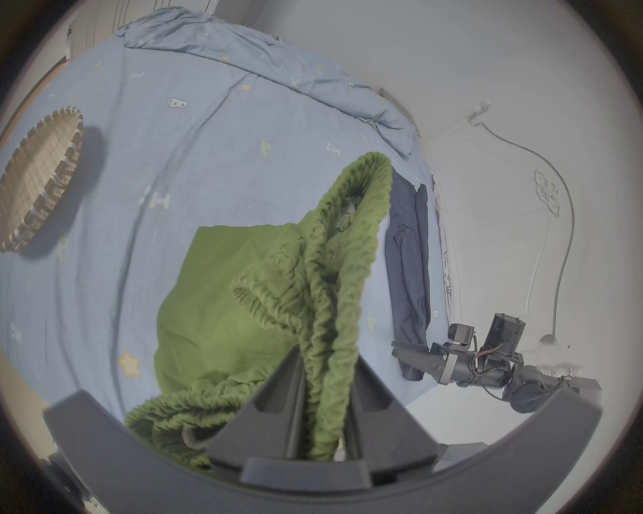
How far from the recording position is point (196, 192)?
0.758 feet

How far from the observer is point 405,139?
65.5 centimetres

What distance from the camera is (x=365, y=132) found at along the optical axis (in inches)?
22.54

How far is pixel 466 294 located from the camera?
613 millimetres

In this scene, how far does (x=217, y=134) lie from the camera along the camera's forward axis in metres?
0.27

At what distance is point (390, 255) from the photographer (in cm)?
45.6

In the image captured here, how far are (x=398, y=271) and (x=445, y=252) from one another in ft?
1.48

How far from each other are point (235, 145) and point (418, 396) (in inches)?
33.12

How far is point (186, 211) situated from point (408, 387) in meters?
0.67

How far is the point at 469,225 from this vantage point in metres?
0.66

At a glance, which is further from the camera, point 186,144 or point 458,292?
point 458,292

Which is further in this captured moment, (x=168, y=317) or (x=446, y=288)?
(x=446, y=288)

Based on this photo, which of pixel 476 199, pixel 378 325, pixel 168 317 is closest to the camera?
pixel 168 317

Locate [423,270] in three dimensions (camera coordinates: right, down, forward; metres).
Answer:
(0.349, 0.046, 0.541)

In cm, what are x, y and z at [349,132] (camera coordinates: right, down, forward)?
(9.3, -42.3, 50.8)

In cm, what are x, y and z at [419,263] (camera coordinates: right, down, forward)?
(32.3, 2.2, 52.7)

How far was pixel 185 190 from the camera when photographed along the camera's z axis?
0.22 meters

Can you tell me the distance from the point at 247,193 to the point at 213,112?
0.735 ft

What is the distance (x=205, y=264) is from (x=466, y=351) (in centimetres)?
38.9

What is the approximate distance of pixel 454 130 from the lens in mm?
763

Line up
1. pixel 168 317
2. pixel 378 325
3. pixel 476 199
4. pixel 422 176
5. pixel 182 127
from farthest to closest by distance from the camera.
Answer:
pixel 422 176 → pixel 476 199 → pixel 378 325 → pixel 182 127 → pixel 168 317

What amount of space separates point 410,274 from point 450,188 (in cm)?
68.1

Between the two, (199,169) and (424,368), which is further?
(199,169)
